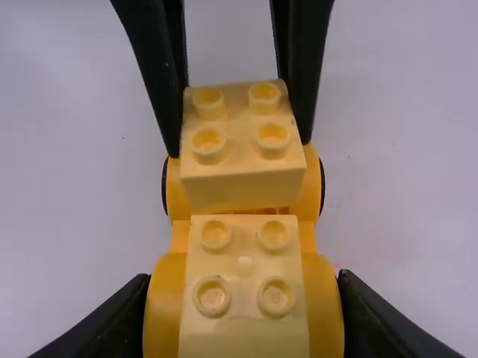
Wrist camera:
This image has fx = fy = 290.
Moving your eyes upward from the bottom of the picture, which do you hit first: the yellow car near (246, 335) or the yellow block near (243, 180)?

the yellow car

If the photo were a map with north at the top, would the yellow block near (243, 180) be north of the yellow car near (246, 335)?

yes

